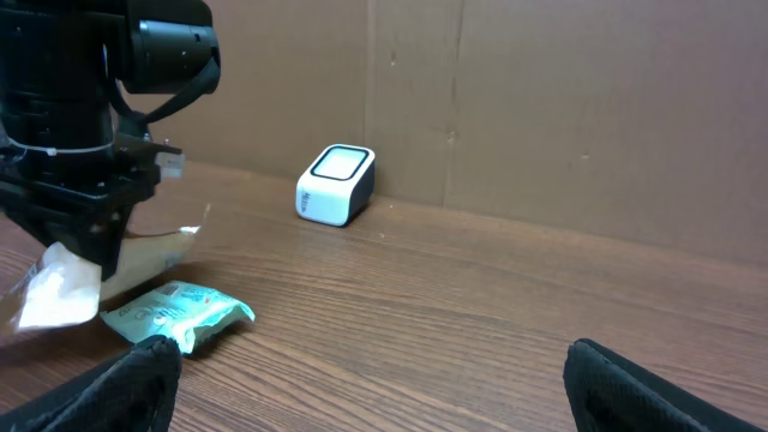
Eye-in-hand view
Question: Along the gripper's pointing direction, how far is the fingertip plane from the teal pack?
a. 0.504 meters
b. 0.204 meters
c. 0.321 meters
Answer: b

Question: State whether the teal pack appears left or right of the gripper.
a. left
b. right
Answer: a

